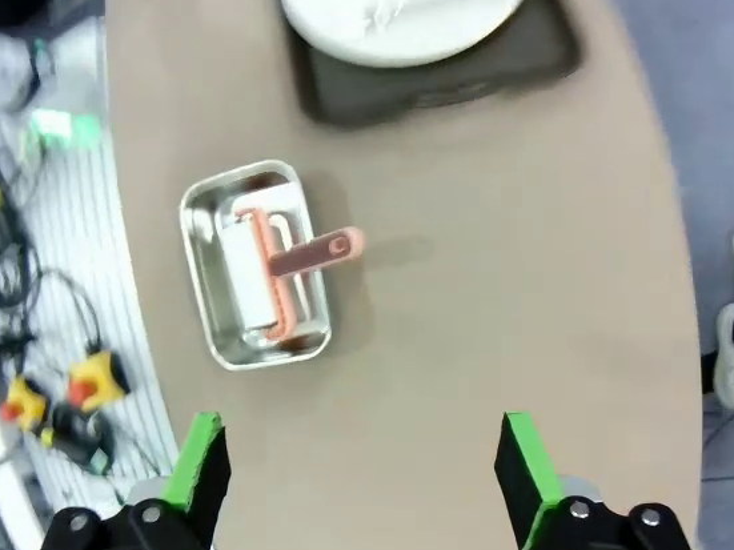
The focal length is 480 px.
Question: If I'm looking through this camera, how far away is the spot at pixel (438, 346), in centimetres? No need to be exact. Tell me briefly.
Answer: From where the picture was taken, the spot at pixel (438, 346) is about 46 centimetres away.

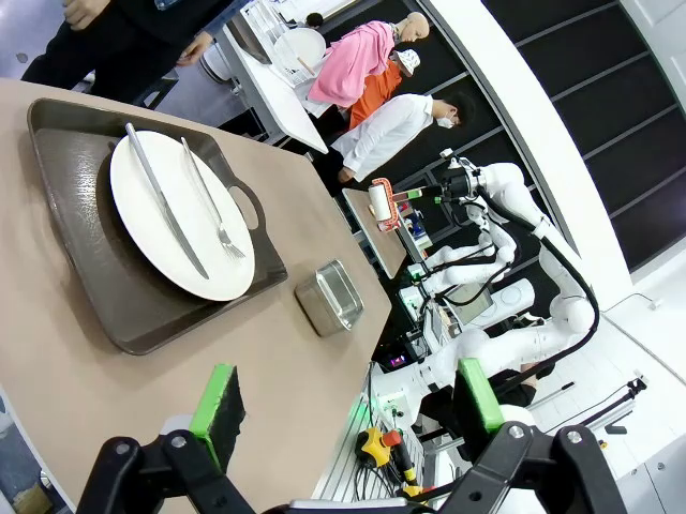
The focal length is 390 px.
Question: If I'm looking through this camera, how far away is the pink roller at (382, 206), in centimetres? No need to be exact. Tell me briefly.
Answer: From where the picture was taken, the pink roller at (382, 206) is about 111 centimetres away.

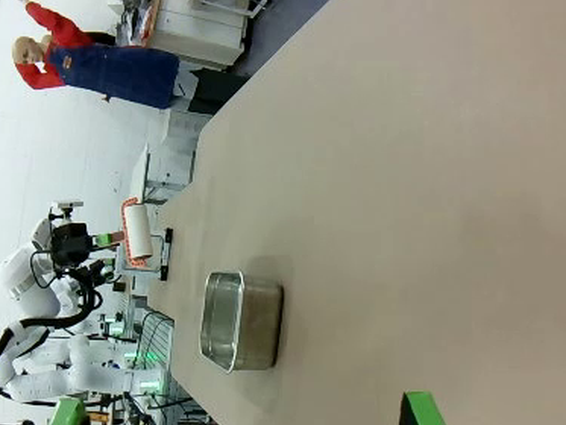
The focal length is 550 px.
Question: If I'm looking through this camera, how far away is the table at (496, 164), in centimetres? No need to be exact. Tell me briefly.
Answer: From where the picture was taken, the table at (496, 164) is about 36 centimetres away.

